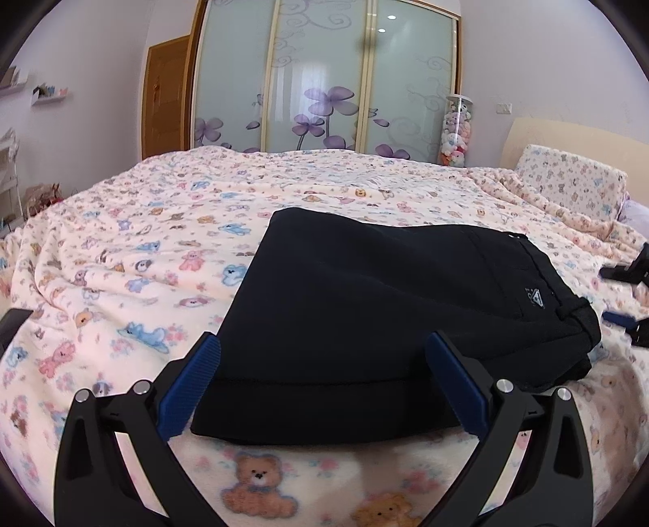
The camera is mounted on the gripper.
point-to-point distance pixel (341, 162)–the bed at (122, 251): 98 centimeters
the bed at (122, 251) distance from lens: 26 centimeters
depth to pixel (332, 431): 10 centimeters
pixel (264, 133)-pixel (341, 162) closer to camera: pixel (341, 162)
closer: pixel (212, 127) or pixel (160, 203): pixel (160, 203)
